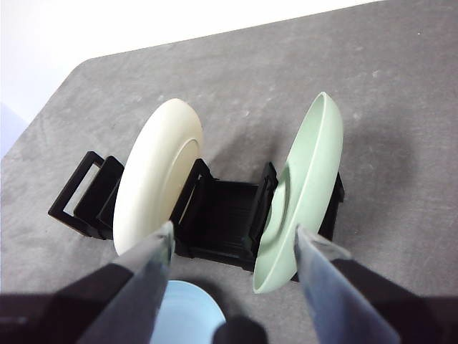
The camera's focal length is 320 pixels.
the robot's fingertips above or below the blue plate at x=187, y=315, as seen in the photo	Above
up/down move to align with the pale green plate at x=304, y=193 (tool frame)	Down by 0.8 inches
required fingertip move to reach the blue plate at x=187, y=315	Left by 2.2 inches / down by 8.9 inches / forward by 7.1 inches
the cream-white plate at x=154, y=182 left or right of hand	Left
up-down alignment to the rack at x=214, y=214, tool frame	Down by 5.8 inches
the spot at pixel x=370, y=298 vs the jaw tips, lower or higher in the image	Lower
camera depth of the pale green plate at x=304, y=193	8.6 inches
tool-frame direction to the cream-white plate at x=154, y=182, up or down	Down
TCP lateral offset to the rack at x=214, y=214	Left by 1.1 inches
